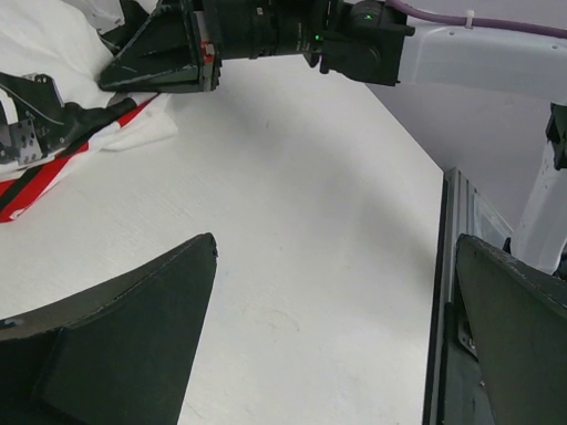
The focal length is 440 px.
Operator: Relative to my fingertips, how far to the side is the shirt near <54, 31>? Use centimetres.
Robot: Left by 21.8 centimeters
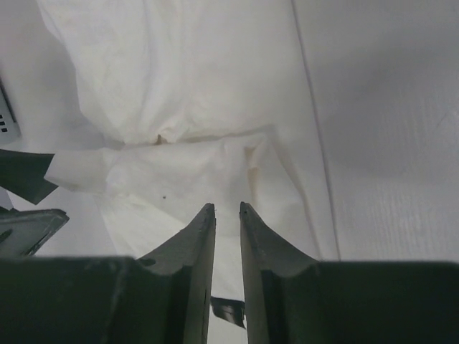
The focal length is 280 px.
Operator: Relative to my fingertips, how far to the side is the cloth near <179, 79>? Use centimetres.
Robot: Left by 3.7 centimeters
